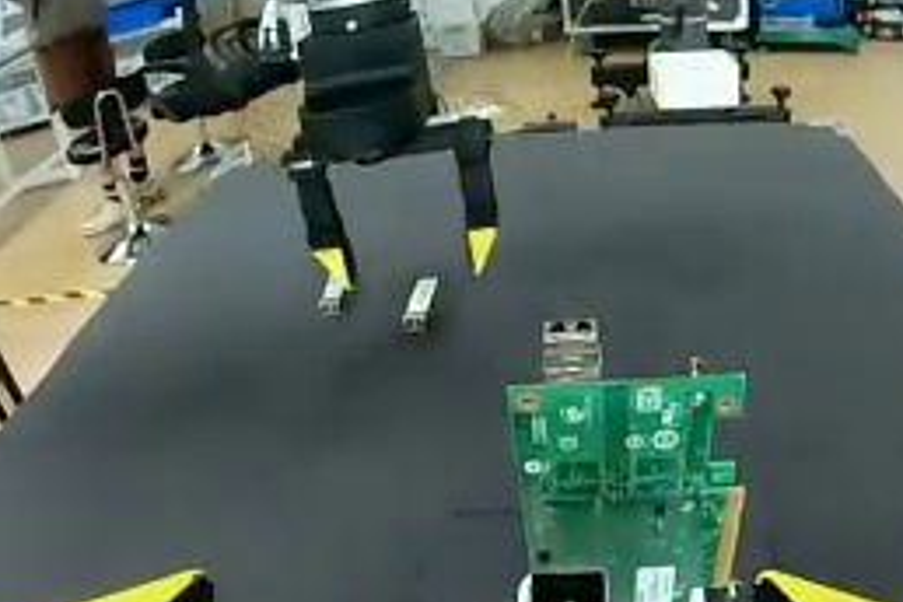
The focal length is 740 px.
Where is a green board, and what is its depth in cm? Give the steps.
Location: (621, 488)
Opposite edges: (523, 498), (729, 498)
Size in the image = 729 - 523 = 206 px
True size ≈ 6.4 cm
Depth = focal length * true size / size in the image = 740 * 6.4 / 206 = 23.0 cm
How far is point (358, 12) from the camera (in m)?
0.38
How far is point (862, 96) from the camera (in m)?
2.82
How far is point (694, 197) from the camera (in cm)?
59.5
